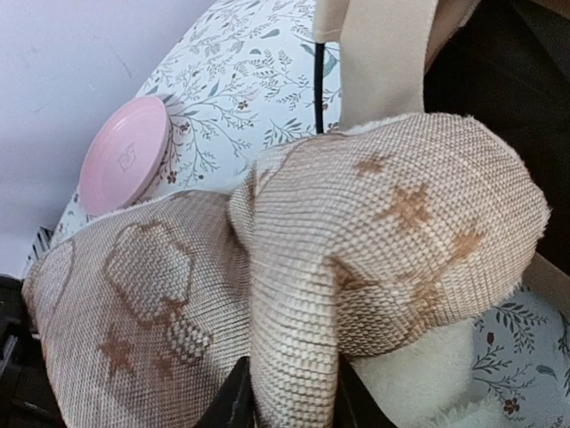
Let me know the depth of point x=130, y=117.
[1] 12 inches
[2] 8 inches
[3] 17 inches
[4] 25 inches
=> 3
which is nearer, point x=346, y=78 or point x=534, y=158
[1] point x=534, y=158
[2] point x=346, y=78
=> 2
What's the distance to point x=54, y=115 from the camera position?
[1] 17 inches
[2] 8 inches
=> 1
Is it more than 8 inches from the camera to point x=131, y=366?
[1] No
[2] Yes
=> 1
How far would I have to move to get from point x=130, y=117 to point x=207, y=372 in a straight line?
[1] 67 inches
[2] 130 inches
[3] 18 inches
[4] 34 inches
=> 3
